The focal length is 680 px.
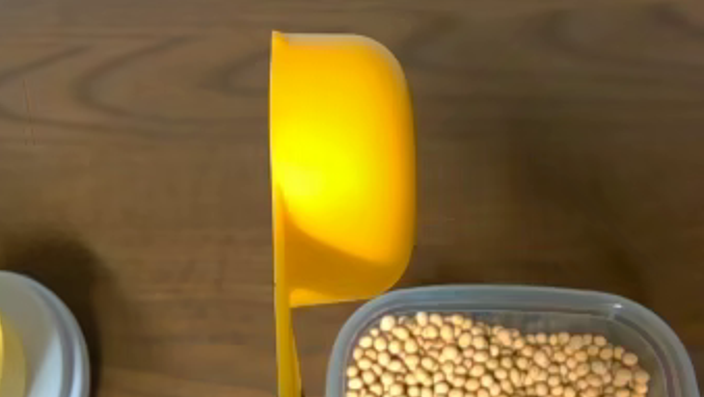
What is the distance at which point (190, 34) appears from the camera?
0.513 metres

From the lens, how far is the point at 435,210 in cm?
42.9

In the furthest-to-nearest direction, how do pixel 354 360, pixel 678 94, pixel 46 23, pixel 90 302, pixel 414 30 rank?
pixel 46 23 > pixel 414 30 > pixel 678 94 > pixel 90 302 > pixel 354 360

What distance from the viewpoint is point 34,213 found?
453 millimetres

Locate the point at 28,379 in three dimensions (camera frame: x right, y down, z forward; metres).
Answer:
(-0.181, 0.101, 0.353)

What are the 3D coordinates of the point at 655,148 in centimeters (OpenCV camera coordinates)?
(18.5, -3.0, 43.8)

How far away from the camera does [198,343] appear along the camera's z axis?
40.0 cm

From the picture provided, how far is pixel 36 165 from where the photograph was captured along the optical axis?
1.547ft

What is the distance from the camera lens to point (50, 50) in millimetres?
518

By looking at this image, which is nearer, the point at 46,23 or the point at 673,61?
the point at 673,61

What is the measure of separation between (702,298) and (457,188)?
0.149 metres

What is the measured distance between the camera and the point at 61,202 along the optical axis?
0.455 m

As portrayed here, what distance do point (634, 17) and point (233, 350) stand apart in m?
0.347

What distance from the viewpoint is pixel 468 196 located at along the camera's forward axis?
1.417 ft

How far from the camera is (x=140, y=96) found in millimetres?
490

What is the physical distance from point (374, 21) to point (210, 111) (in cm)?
13.5

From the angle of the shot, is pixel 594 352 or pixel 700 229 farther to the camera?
pixel 700 229

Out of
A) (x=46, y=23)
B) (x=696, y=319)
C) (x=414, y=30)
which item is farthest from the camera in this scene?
(x=46, y=23)

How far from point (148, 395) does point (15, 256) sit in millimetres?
144

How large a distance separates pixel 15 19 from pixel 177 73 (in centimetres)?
16.1

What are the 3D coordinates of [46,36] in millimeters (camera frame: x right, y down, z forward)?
(-244, -130, 525)

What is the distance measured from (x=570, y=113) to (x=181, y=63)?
0.274 m
